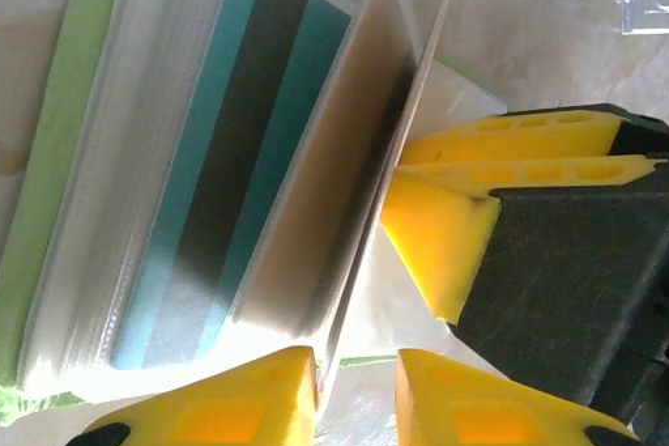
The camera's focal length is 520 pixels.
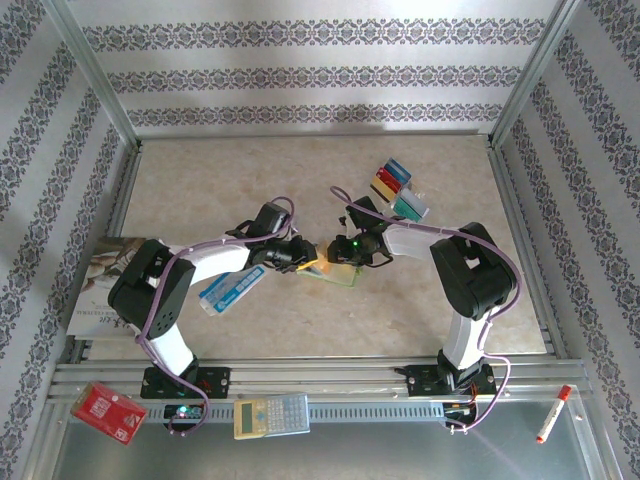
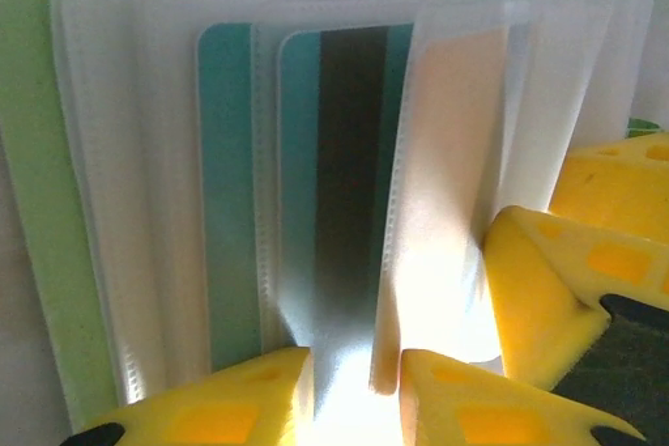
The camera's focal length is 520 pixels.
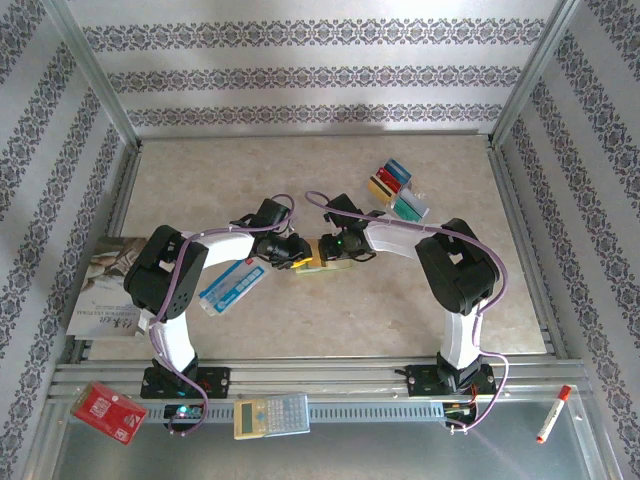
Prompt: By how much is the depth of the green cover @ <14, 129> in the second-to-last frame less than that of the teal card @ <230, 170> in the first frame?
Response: 5.5 centimeters

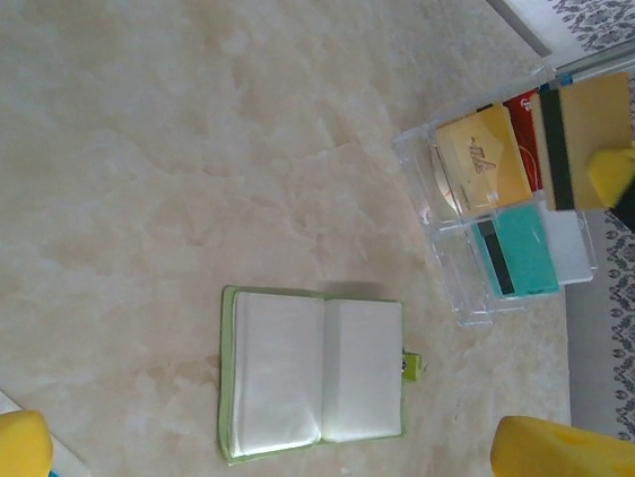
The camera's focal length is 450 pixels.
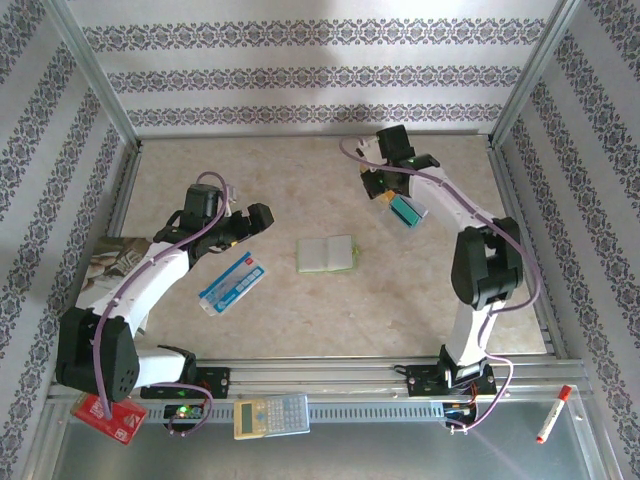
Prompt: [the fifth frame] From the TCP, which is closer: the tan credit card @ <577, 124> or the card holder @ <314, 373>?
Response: the card holder

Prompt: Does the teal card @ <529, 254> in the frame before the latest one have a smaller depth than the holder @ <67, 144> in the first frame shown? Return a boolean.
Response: false

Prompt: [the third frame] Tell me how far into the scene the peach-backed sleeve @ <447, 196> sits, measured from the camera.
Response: 10.6 centimeters

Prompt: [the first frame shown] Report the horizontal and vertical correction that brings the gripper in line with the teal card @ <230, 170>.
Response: 2.8 centimeters left / 2.4 centimeters up

